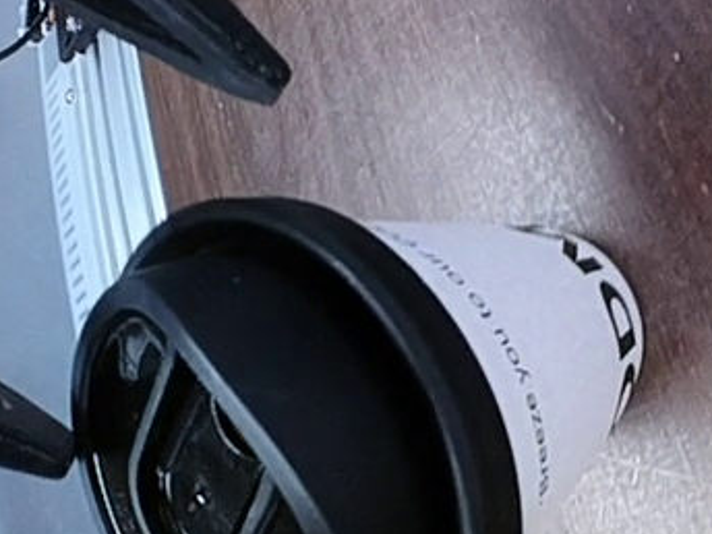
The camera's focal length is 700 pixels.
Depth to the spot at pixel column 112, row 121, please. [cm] Close to 38.2 cm.
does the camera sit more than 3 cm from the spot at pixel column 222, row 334 yes
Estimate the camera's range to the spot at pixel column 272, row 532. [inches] Depth: 3.7 in.
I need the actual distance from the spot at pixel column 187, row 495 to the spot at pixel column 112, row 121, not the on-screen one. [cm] It's about 32.2 cm.
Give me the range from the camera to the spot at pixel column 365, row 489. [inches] Approximately 3.2 in.
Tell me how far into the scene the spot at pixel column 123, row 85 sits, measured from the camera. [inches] 14.8 in from the camera.
